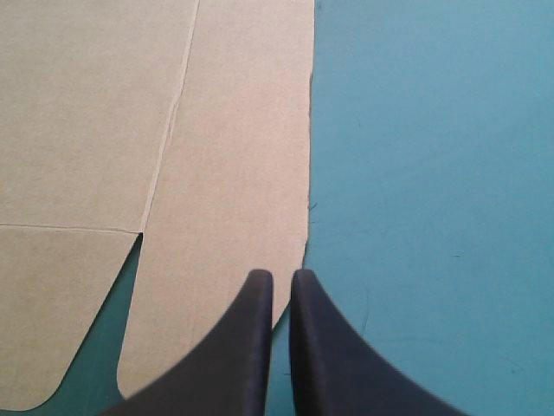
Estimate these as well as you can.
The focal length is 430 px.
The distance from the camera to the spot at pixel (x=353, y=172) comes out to 26.9 centimeters.
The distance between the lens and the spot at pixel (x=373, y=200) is 25.9 centimeters.
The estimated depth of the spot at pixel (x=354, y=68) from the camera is 30.7 centimeters.
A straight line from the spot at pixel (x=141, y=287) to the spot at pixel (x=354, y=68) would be 20.3 centimeters long.
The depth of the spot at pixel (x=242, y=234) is 24.9 centimeters.
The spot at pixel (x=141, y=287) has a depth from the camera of 23.5 centimeters.
